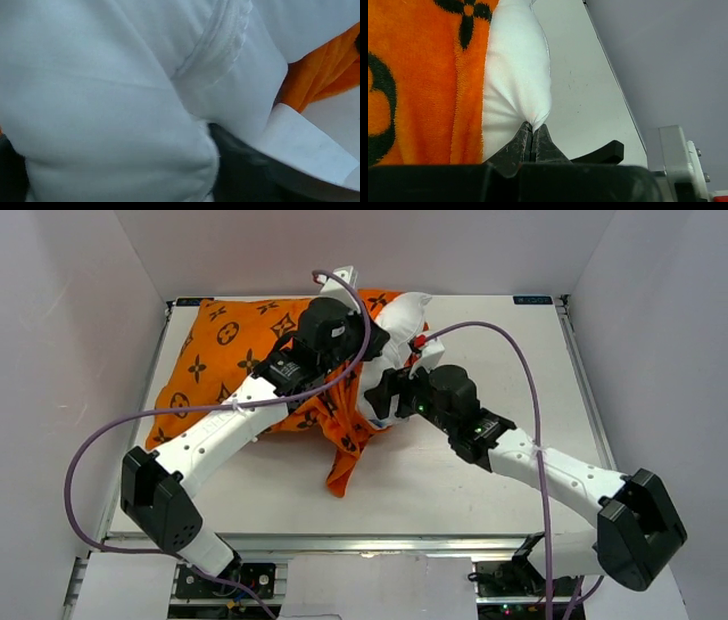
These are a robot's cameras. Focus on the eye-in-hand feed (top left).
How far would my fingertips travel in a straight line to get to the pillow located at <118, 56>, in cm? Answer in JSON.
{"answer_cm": 5.9}
